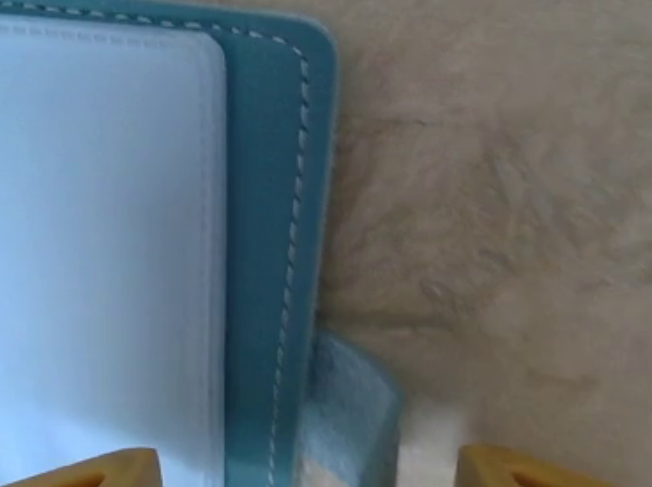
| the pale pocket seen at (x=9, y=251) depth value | 3.8 in |
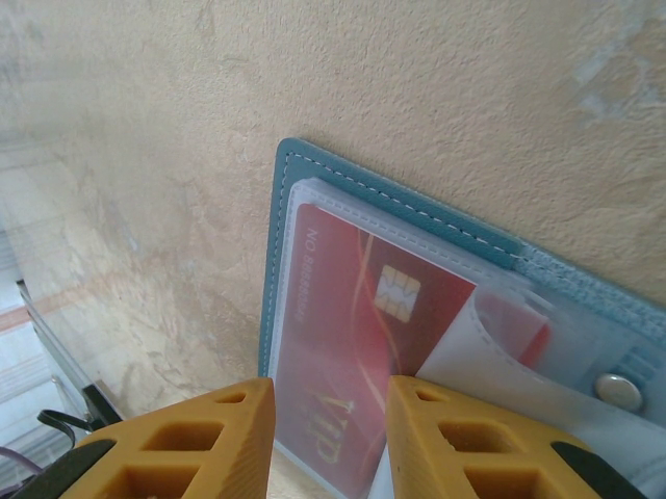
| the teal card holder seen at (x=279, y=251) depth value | 4.2 in |
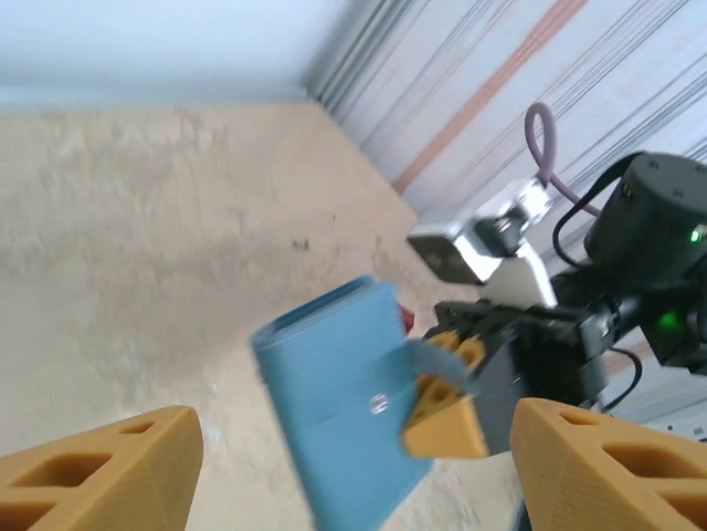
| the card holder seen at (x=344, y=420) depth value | 7.3 in |
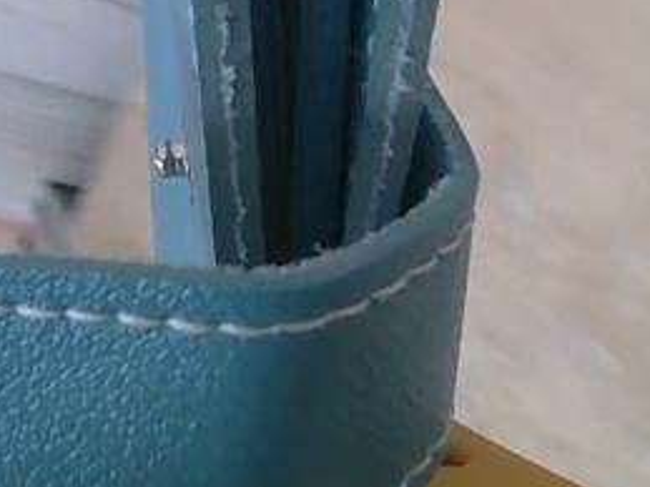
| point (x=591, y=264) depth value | 13.0 in |
